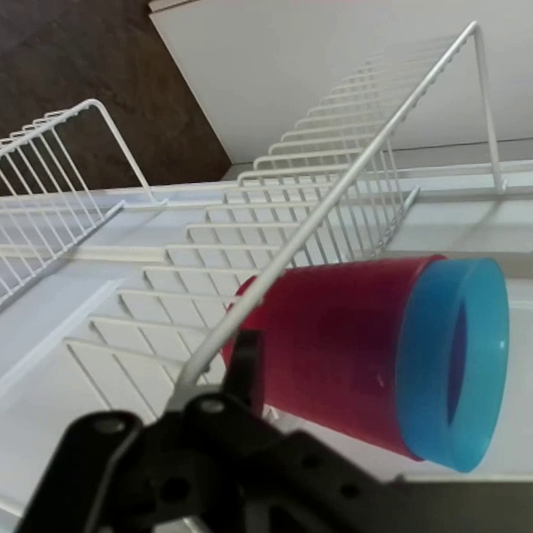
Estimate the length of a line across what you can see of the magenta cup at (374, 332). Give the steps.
Real size ≈ 6.5 cm
Endpoints: (366, 442), (380, 260)
Apparent size = √((380 - 366)² + (442 - 260)²) = 183 px
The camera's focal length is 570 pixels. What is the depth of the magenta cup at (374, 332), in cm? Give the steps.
Depth = focal length · real size / apparent size = 570 · 6.5 / 183 = 20.2 cm
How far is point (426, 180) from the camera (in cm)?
42.2
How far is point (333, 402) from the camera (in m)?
0.199
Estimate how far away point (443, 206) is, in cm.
39.5
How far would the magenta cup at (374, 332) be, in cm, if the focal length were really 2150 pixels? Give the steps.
Depth = focal length · real size / apparent size = 2150 · 6.5 / 183 = 76.4 cm
